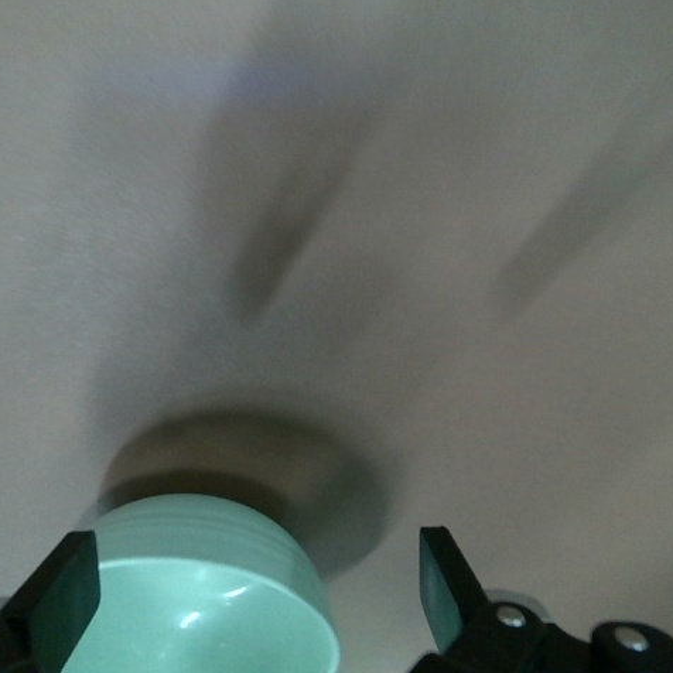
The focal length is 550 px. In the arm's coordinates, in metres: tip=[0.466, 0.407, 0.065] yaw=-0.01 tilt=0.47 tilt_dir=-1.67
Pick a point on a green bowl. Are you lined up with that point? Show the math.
Green bowl: pixel (211, 588)
Where the gripper would land: (275, 392)
Offset right in the picture ≈ -0.035 m
Offset up in the picture ≈ -0.117 m
Picture right, in the arm's axes = (cos(yaw), sin(yaw)) = (cos(-0.01), sin(-0.01)) = (1.000, -0.010)
Picture up, in the arm's axes = (-sin(yaw), cos(yaw)) = (0.010, 1.000)
Move = offset right * picture right + offset up * picture up = -0.035 * (1.000, -0.010) + (-0.117) * (0.010, 1.000) = (-0.036, -0.117) m
Goal = tip + move = (0.466, 0.407) + (-0.036, -0.117) = (0.430, 0.290) m
Length of the move = sqrt((-0.036)^2 + (-0.117)^2) = 0.122 m
Lined up (within 0.02 m)? 0.122 >= 0.02, so no
